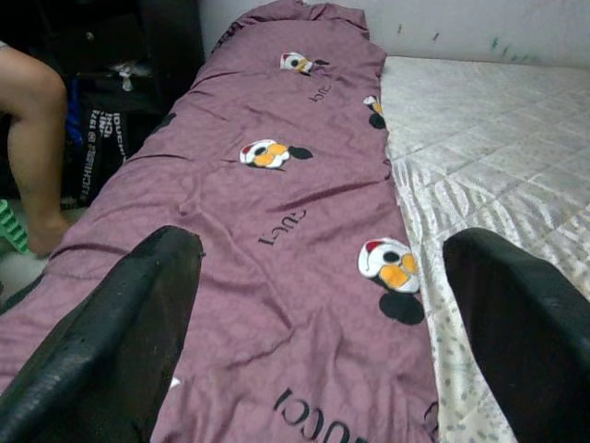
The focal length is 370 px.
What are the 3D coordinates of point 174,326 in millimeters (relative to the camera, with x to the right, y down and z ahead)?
(-26, 24, 82)

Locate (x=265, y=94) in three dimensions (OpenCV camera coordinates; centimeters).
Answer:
(-6.8, -29.6, 91.1)

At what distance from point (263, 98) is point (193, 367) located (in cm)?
67.6

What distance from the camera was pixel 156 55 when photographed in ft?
3.51

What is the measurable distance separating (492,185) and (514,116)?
346mm

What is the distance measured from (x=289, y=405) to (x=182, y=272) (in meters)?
0.27

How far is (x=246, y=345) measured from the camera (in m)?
0.38

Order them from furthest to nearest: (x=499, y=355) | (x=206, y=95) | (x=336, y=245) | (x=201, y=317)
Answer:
1. (x=206, y=95)
2. (x=336, y=245)
3. (x=201, y=317)
4. (x=499, y=355)

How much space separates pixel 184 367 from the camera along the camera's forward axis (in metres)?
0.37

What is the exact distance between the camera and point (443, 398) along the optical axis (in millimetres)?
380

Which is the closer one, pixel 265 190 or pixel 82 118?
pixel 265 190

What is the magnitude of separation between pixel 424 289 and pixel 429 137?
445 mm

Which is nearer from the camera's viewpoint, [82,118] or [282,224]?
[282,224]

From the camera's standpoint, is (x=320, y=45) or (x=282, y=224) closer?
(x=282, y=224)

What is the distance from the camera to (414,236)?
566 millimetres

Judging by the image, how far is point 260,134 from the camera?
769 millimetres

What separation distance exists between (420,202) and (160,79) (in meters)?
0.85

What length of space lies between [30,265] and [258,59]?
863 millimetres

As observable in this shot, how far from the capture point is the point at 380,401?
302 millimetres

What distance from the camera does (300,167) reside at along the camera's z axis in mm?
672

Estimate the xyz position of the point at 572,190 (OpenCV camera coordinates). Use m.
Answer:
(0.495, -0.048, 0.670)

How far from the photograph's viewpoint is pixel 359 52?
3.565 feet

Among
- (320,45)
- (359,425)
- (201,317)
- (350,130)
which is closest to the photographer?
(359,425)
